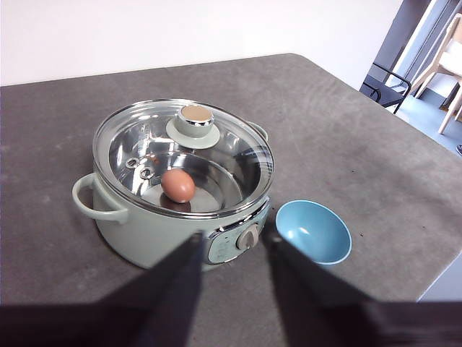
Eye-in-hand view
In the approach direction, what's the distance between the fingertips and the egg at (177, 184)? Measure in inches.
Around 12.6 inches to go.

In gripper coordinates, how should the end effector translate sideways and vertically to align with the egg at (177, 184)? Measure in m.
Move the gripper 0.084 meters to the left and 0.107 meters down.

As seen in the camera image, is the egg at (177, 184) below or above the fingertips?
In the camera image, the egg at (177, 184) is above the fingertips.

